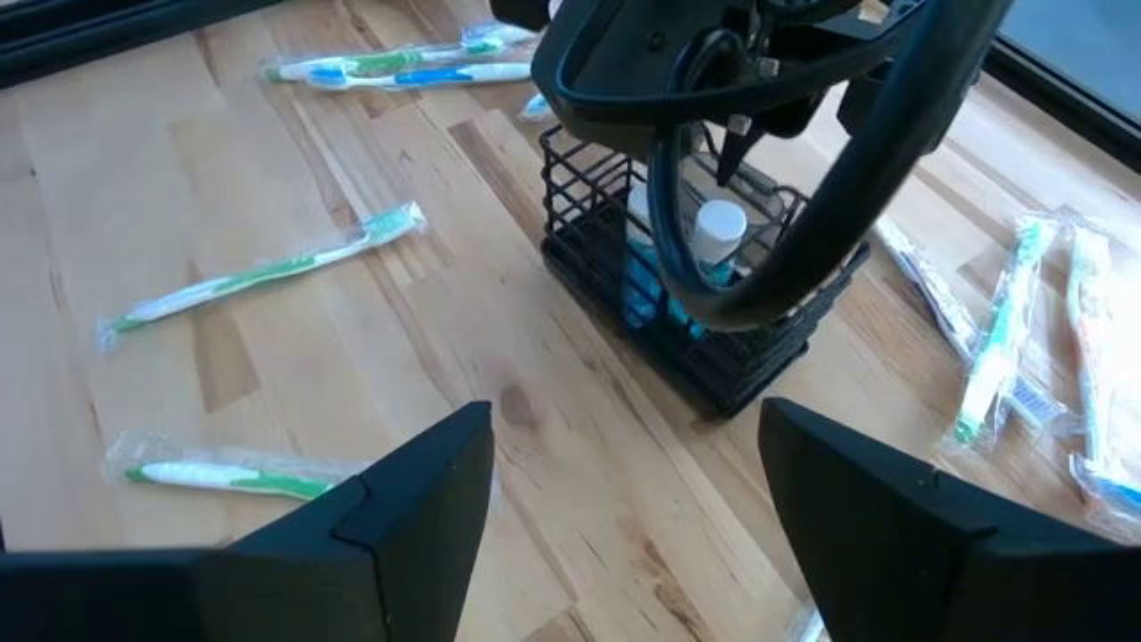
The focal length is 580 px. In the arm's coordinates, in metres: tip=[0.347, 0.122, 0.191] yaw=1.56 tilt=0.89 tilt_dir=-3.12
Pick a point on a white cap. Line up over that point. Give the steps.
White cap: pixel (722, 222)
Where the gripper would land: (622, 563)
Gap right in the image ≈ 0.048 m
Gap up in the image ≈ 0.131 m
Image right, in the arm's axes = (cos(yaw), sin(yaw)) = (cos(1.56), sin(1.56)) = (0.011, 1.000)
Image up, in the arm's axes = (-sin(yaw), cos(yaw)) = (-1.000, 0.011)
Move = gap right · image right + gap up · image up = 0.048 · (0.011, 1.000) + 0.131 · (-1.000, 0.011) = (-0.130, 0.049) m
New position = tip + move = (0.347, 0.122) + (-0.130, 0.049) = (0.217, 0.171) m
Distance to move = √((-0.130)² + 0.049²) = 0.139 m
Lined up already (within 0.02 m)? 0.139 ≥ 0.02, so no
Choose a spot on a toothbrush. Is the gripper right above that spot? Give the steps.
Toothbrush: pixel (175, 473)
Where the gripper would land: (622, 563)
Gap right in the image ≈ -0.229 m
Gap up in the image ≈ 0.041 m
Image right, in the arm's axes = (cos(yaw), sin(yaw)) = (cos(1.56), sin(1.56)) = (0.011, 1.000)
Image up, in the arm's axes = (-sin(yaw), cos(yaw)) = (-1.000, 0.011)
Move = gap right · image right + gap up · image up = -0.229 · (0.011, 1.000) + 0.041 · (-1.000, 0.011) = (-0.044, -0.229) m
New position = tip + move = (0.347, 0.122) + (-0.044, -0.229) = (0.303, -0.107) m
Distance to move = √((-0.044)² + (-0.229)²) = 0.233 m
Lined up (within 0.02 m)? 0.233 ≥ 0.02, so no
